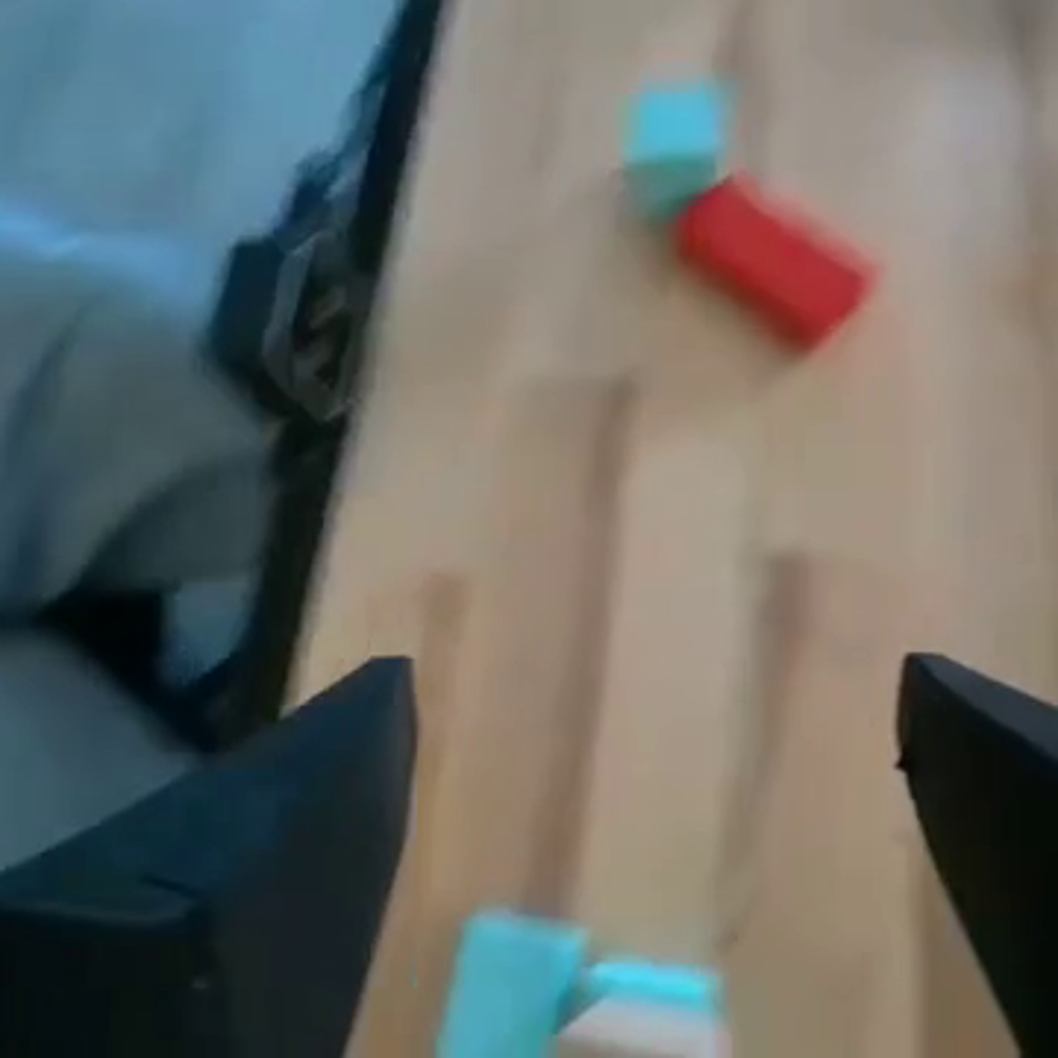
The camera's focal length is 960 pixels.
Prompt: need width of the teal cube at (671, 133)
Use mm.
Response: 32 mm

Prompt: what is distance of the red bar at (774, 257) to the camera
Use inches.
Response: 11.9 in

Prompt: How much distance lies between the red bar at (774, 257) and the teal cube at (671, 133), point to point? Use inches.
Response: 2.0 in

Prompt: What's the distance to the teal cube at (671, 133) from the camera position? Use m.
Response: 0.306 m

